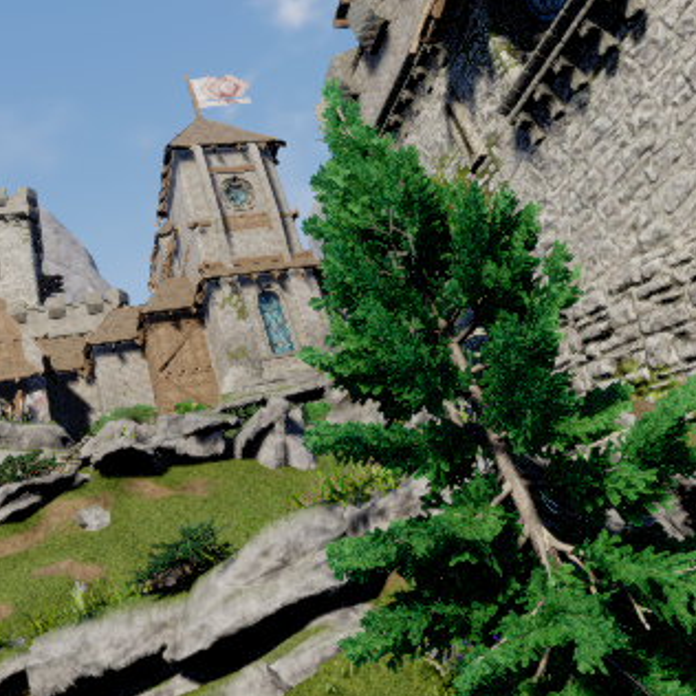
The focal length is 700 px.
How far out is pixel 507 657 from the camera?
5.54 meters

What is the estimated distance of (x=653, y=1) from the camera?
13735 mm

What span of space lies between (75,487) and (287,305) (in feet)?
57.0

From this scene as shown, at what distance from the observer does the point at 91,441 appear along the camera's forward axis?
24047 mm

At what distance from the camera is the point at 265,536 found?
1230 cm

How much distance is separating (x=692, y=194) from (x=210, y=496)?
15767 millimetres

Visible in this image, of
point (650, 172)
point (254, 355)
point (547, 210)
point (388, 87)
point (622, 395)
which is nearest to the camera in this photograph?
point (622, 395)

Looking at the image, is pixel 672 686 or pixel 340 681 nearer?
pixel 672 686

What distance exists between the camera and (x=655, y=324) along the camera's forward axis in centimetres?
1434

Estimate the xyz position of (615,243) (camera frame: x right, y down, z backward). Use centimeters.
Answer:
(566, -232, -1570)

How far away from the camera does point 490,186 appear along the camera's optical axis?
19.2 m

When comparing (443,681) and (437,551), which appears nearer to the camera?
(437,551)

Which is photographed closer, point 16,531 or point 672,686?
point 672,686

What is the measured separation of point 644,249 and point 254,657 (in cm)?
1089

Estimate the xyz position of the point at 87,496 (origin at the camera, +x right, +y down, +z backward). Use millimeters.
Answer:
(-8342, 4644, -21975)

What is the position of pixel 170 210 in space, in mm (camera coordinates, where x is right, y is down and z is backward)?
(-11398, -8853, -43353)

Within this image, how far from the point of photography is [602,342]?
51.4 feet

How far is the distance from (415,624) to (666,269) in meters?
10.7

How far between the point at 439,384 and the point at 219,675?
822 centimetres

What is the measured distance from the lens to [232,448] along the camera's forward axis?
25.4 meters

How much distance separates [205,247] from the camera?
37.7m

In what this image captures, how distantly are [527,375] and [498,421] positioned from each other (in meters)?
0.63

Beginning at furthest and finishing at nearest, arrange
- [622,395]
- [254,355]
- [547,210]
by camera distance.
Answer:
[254,355]
[547,210]
[622,395]
